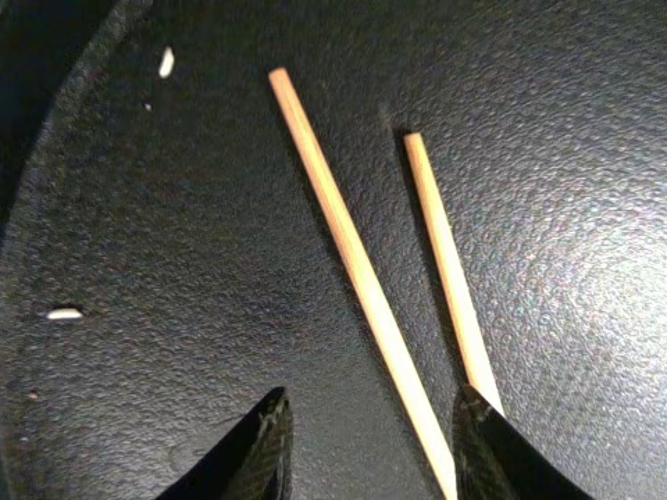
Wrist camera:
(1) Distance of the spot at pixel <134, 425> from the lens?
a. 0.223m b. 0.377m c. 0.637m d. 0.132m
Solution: d
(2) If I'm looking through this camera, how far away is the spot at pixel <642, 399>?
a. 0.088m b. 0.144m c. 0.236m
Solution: b
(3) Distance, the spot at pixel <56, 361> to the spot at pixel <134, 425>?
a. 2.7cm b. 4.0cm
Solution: a
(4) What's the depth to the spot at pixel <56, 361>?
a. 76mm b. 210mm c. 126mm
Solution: c
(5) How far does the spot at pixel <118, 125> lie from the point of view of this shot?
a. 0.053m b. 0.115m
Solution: b
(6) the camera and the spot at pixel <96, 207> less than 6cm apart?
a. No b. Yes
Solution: a
